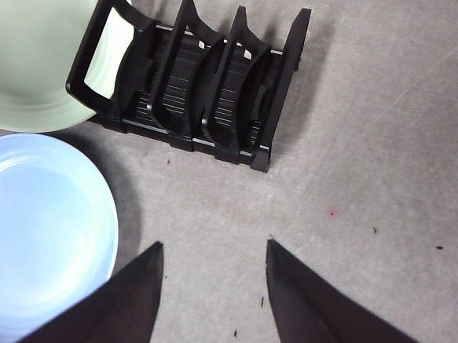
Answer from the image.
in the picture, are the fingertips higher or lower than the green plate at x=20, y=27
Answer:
lower
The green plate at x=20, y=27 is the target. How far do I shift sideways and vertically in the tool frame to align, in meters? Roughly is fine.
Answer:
left: 0.17m / up: 0.07m
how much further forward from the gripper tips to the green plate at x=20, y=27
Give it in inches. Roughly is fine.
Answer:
9in
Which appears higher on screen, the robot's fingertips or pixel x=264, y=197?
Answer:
pixel x=264, y=197
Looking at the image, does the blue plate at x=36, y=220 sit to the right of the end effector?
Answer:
nope
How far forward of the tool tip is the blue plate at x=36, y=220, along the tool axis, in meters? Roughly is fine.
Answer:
0.20m
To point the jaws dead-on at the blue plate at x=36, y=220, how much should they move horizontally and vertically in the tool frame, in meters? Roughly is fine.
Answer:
left: 0.17m / down: 0.10m
